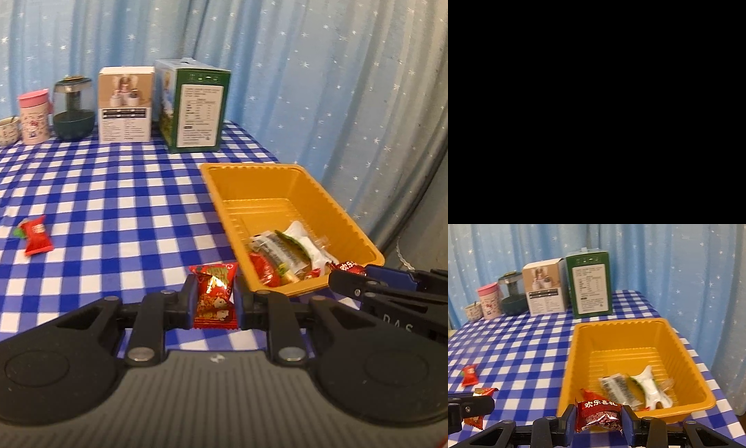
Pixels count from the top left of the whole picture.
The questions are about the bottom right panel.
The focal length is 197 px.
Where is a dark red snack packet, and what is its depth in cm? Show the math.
Pixel: (599, 416)
Edges: (598, 399), (598, 426)
Apparent size = 426 - 399 = 27 px
Real size ≈ 2.0 cm
Distance from the camera = focal length × real size / apparent size = 197 × 2.0 / 27 = 14.6 cm
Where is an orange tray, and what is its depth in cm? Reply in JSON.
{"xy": [626, 339], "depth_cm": 44.5}
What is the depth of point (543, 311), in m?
0.671
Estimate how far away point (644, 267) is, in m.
0.795
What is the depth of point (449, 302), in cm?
110.4
